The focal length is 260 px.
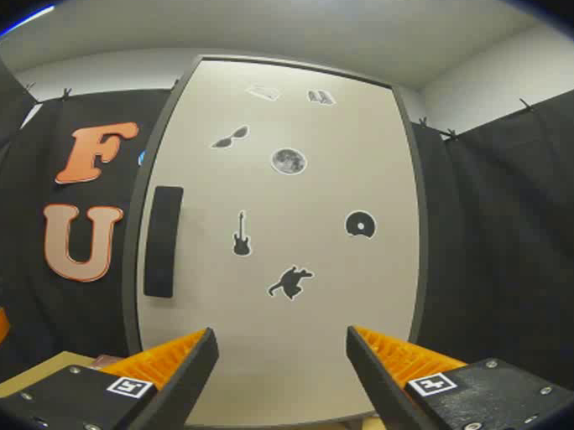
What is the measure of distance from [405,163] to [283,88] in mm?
226

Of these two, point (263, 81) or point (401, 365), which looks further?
point (263, 81)

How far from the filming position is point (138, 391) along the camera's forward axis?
5.4 centimetres

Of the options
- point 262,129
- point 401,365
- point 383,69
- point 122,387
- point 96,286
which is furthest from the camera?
point 383,69

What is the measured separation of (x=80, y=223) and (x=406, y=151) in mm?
830

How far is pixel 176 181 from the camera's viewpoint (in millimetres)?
280

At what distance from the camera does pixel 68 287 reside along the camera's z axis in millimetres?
516

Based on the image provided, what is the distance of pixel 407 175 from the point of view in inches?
13.84

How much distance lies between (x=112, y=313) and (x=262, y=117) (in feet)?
2.334

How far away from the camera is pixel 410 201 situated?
343 mm

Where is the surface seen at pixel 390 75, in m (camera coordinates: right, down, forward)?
(0.900, -1.414, 1.703)

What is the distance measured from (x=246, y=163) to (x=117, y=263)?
56.2 centimetres

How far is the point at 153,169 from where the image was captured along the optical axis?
0.909 ft

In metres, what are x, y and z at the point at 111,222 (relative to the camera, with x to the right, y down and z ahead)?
(-0.498, 0.008, 0.591)

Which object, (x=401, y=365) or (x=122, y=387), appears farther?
(x=401, y=365)

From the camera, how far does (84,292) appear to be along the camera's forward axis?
536 mm

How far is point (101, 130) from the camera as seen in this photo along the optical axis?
60.3 centimetres
